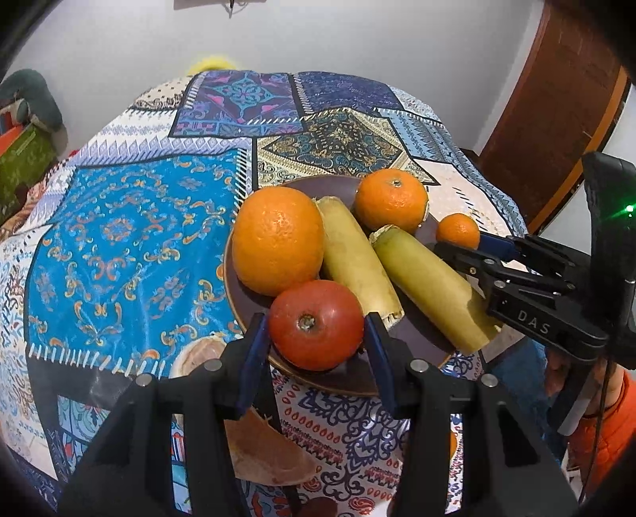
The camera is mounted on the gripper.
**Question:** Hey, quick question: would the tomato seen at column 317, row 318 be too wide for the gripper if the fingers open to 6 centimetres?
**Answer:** Nope.

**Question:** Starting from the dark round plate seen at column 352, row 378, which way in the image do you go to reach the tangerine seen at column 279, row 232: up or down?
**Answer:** up

